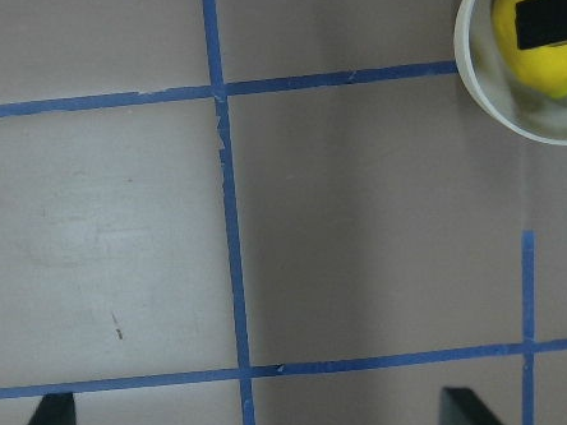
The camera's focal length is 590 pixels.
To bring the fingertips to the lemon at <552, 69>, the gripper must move 22.7 cm to the right, 11.2 cm up and 27.1 cm forward.
